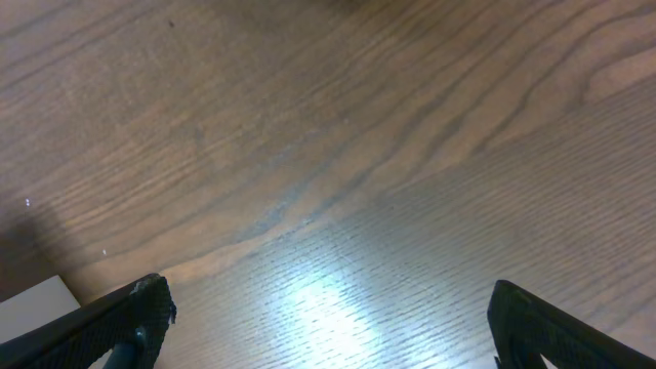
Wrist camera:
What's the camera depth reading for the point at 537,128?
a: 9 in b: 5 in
a
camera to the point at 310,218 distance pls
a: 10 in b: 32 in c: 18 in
a
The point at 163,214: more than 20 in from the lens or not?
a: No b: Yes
a
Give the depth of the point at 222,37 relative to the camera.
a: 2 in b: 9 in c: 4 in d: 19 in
b
